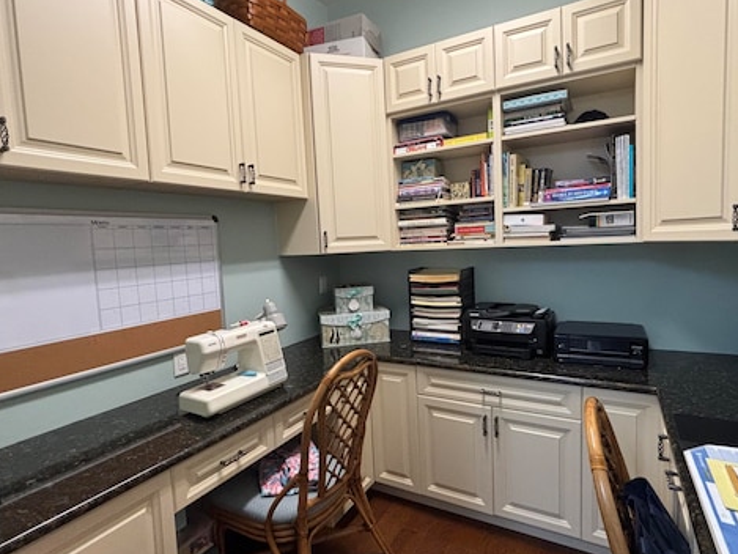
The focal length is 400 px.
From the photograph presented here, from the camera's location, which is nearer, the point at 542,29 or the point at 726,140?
the point at 726,140

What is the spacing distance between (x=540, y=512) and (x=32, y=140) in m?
2.30

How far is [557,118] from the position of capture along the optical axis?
1.80 metres

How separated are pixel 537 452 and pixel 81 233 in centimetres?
201

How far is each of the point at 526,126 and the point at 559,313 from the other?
0.98 m

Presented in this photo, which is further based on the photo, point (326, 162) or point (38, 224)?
point (326, 162)

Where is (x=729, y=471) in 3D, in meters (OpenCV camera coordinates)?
(0.87, 0.47, 0.93)

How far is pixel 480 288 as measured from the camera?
232 centimetres

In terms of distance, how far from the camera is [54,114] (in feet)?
3.85

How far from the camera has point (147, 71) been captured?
140 centimetres

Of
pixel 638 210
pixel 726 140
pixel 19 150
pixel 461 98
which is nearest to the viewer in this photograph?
pixel 19 150

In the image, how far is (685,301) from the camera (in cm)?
181

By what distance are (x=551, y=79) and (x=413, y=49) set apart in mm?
847

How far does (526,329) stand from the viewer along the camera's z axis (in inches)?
73.8

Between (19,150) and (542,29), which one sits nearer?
(19,150)

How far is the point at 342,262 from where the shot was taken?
9.16 ft

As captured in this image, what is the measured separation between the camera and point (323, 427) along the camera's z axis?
137 centimetres

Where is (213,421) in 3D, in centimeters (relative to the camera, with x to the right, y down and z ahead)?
(-53, 50, 143)

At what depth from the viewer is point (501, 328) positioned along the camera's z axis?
1924 millimetres

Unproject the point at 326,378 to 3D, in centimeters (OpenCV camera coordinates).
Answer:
(-13, 32, 130)

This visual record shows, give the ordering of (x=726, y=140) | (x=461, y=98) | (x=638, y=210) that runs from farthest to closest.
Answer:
(x=461, y=98) > (x=638, y=210) > (x=726, y=140)

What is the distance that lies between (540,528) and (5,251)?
7.60 ft

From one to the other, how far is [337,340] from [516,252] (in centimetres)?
112
